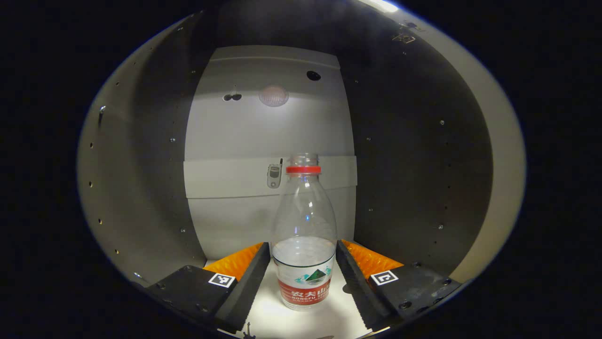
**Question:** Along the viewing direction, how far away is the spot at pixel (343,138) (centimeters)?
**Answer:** 32.2 cm.

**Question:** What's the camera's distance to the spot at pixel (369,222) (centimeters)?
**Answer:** 29.4 cm.

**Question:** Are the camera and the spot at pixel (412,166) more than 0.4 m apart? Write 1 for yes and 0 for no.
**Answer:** 0

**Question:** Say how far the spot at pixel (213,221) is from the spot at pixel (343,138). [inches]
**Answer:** 13.2 in.

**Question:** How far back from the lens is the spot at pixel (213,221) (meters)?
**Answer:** 0.236 m.

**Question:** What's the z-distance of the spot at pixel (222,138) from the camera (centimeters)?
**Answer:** 24.3 cm.

